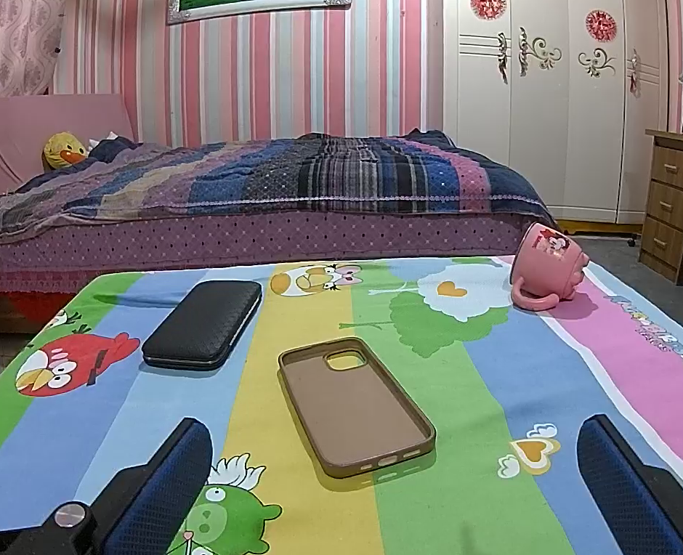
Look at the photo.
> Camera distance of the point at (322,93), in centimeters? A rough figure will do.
~297 centimeters
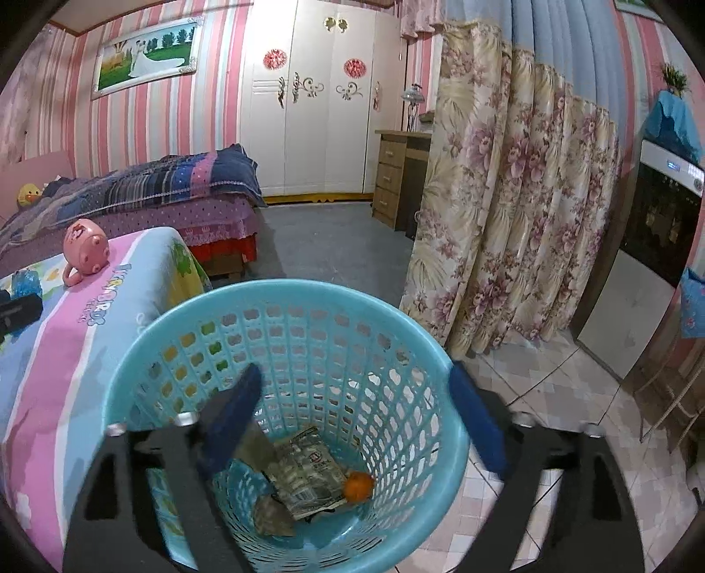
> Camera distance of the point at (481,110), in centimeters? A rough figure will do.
~40 centimeters
